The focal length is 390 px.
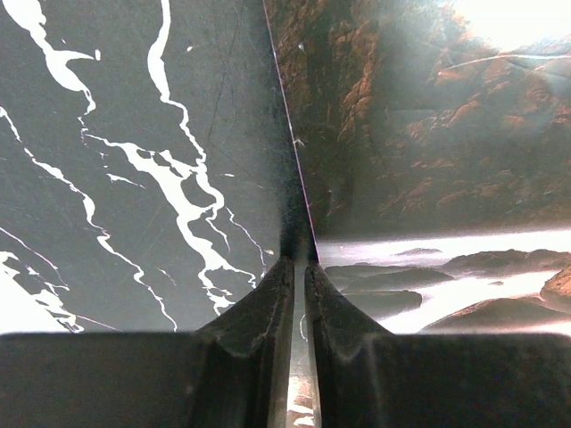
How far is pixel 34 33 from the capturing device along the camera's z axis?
9.5 centimetres

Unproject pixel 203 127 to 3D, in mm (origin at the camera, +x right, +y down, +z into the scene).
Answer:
(-23, -24, 108)

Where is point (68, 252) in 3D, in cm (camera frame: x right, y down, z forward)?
(-8.8, 1.6, 16.0)

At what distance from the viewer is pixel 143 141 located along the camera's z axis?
0.114 meters

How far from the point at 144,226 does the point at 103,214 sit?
14 millimetres

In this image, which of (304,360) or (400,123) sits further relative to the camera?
(304,360)

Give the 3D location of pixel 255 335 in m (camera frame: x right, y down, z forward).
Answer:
(-0.006, 0.024, 0.075)

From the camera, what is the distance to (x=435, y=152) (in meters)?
0.104

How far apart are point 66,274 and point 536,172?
0.182 metres

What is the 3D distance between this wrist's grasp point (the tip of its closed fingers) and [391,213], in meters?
0.044

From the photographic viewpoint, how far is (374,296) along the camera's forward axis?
156 mm

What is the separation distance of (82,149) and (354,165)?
0.082 metres

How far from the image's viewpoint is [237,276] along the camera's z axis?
0.159m

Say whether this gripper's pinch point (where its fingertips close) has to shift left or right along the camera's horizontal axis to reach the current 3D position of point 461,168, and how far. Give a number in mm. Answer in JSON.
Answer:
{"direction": "right", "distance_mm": 45}

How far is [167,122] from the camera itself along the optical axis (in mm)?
109

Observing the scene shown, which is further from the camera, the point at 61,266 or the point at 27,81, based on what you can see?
the point at 61,266

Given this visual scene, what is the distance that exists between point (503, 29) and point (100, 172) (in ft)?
0.387

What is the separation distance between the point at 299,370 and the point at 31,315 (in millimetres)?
143

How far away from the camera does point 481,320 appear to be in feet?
0.518

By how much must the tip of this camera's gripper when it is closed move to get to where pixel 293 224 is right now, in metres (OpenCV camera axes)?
(-0.002, -0.016, -0.017)

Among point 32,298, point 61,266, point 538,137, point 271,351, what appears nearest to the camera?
point 271,351

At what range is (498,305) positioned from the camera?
0.149 m

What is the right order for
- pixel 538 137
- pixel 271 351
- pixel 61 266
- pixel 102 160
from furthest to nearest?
pixel 61 266 → pixel 102 160 → pixel 538 137 → pixel 271 351

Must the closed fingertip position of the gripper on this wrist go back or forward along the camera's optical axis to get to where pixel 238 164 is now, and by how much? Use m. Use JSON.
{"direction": "back", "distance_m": 0.033}

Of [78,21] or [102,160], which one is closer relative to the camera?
[78,21]

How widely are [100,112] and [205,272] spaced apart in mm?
74

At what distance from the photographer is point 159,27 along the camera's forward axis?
0.295 ft
